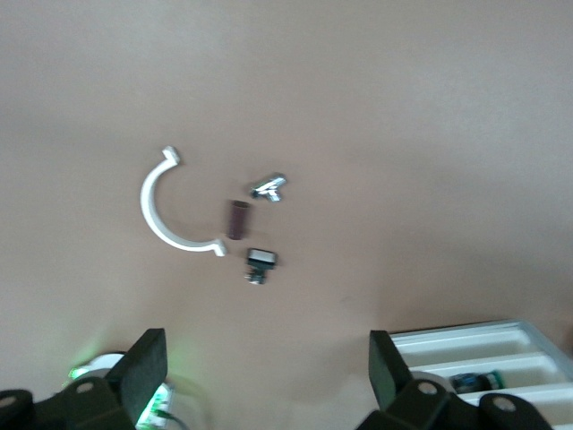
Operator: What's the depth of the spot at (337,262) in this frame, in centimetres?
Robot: The spot at (337,262) sits about 62.7 centimetres away.
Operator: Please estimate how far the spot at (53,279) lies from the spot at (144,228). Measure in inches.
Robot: Approximately 8.4 inches.
